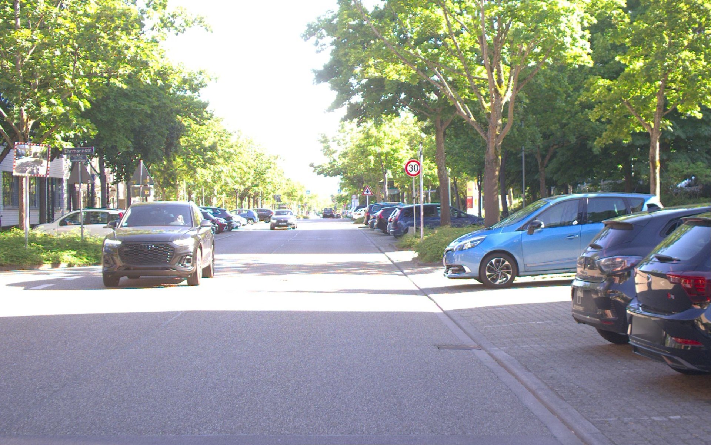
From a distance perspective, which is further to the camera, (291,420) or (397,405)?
(397,405)

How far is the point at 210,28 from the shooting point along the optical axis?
39.5 metres

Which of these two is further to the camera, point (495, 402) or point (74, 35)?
point (74, 35)

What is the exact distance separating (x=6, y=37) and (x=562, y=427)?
2812 centimetres

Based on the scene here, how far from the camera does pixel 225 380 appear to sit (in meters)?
11.3

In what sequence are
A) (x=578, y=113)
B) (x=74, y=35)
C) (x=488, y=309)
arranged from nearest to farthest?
1. (x=488, y=309)
2. (x=74, y=35)
3. (x=578, y=113)

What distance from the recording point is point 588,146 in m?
55.7

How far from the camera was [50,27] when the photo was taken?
122 feet

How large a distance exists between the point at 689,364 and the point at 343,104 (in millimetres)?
36264

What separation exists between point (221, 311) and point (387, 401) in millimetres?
8722

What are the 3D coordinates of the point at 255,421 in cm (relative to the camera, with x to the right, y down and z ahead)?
(-71, 147, 923)

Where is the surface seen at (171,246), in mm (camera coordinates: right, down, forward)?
(-3504, 534, 24507)

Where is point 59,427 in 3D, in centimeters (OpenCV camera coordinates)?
(-206, 146, 890)

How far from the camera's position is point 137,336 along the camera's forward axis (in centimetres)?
1504

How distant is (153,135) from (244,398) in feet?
160

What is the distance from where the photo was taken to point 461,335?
15811mm

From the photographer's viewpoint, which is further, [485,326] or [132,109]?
[132,109]

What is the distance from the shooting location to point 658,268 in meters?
10.1

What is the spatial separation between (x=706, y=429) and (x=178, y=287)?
656 inches

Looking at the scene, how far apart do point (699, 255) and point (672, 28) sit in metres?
23.5

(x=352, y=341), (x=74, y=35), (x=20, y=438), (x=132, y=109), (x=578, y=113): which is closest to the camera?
(x=20, y=438)

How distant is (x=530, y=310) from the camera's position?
1838cm

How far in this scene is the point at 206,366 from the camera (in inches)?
484
